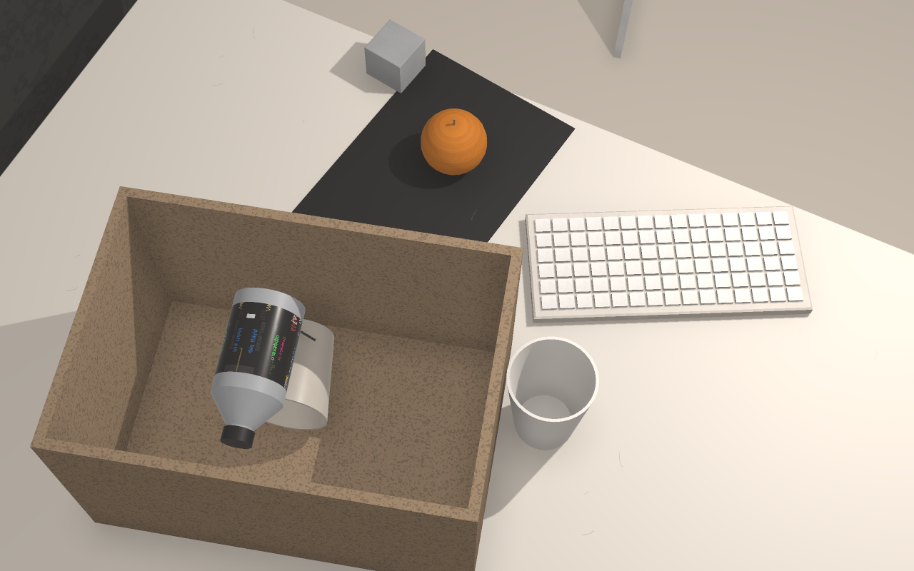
**Question:** distance between the block at (395, 56) and the cup at (550, 390)? [m] A rough figure will do. Number only.
**Answer:** 0.4

**Question:** Work out how far the cup at (550, 390) is from the camera's viewpoint. [m] A rough figure will do. Number only.
**Answer:** 1.3

**Question:** Camera-to-keyboard at (665, 264) range? [m] A rough figure will do. Number only.
**Answer:** 1.4

**Question:** Would the block at (395, 56) be more than 1 m from the camera in this shot? (yes/no)
**Answer:** yes

**Question:** Say the depth of the bottle at (255, 361). [m] A rough figure will do. Number only.
**Answer:** 1.2

**Question:** how far is the keyboard at (665, 264) from pixel (487, 365) in real life
[m] A rough figure will do. Number only.
**Answer:** 0.2

